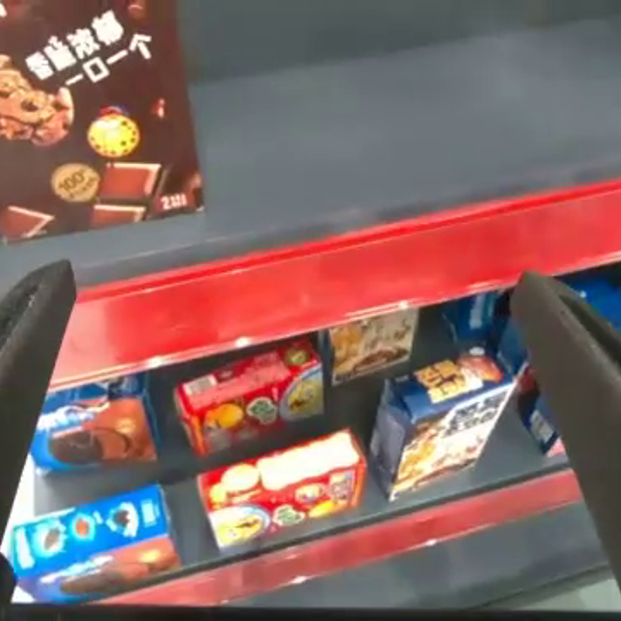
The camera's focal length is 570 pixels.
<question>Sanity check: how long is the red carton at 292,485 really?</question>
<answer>roughly 0.146 meters</answer>
